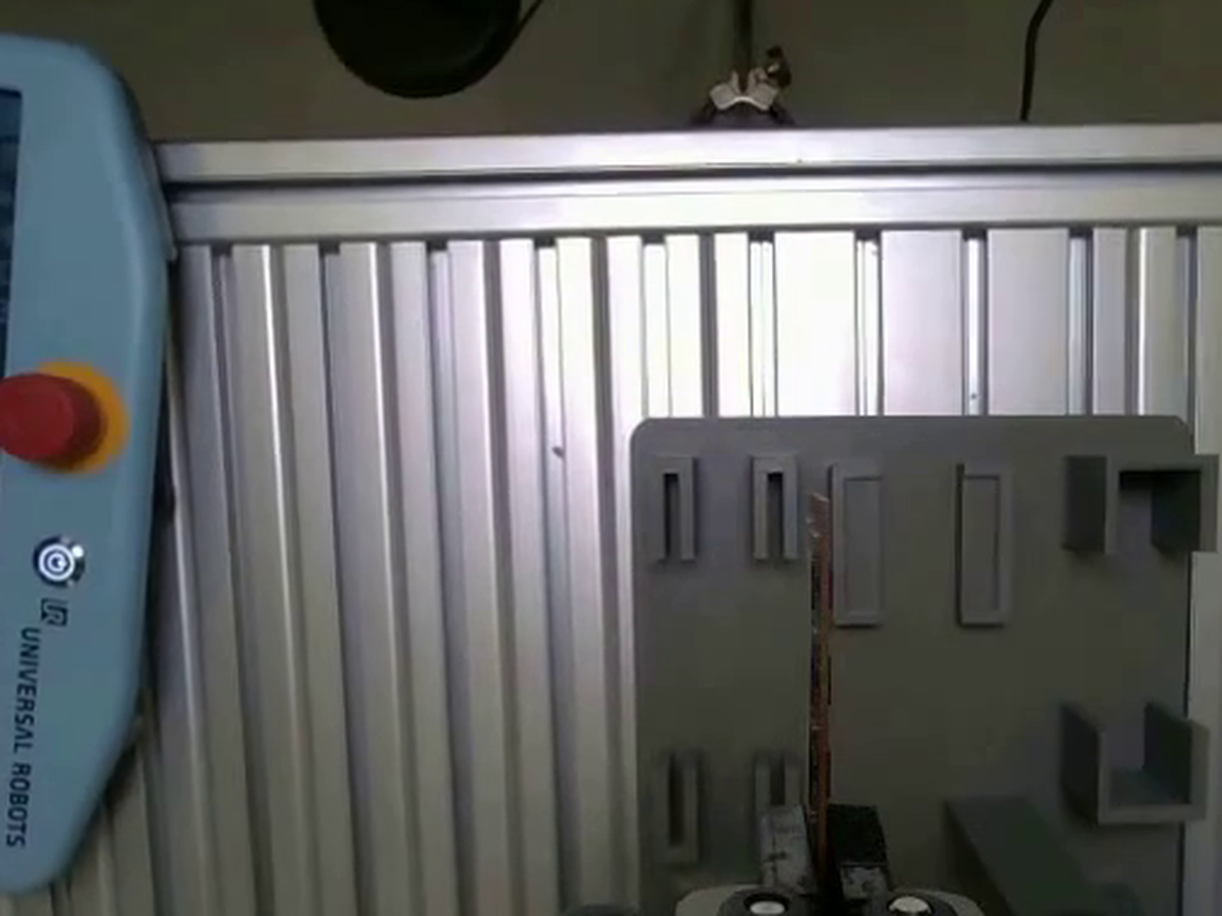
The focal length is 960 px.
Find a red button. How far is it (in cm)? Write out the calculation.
Location: (44, 419)
Opposite edges: (43, 372), (43, 465)
Apparent span = 465 - 372 = 93 px
Real span ~ 2.9 cm
Distance from the camera = focal length * real span / apparent span = 960 * 2.9 / 93 = 29.9 cm
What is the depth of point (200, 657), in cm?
36.3
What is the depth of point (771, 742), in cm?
36.0
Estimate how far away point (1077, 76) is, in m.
1.158
